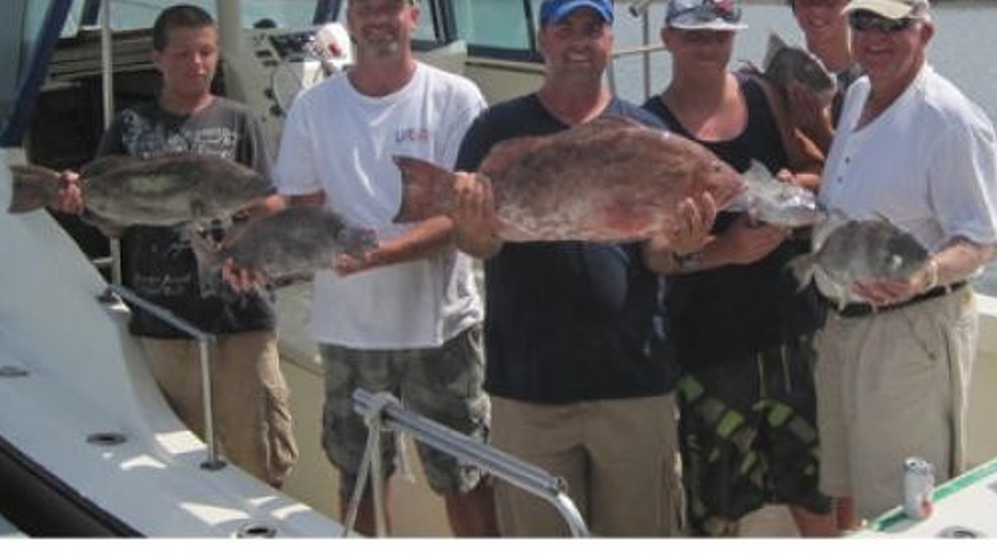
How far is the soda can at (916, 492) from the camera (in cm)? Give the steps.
Opposite edges: (917, 457), (917, 520)
Real size ~ 16.2 cm
Size in pixels = 520 - 457 = 63 px
Focal length ~ 1330 px
Distance = focal length * real size / size in pixels = 1330 * 16.2 / 63 = 342.0 cm
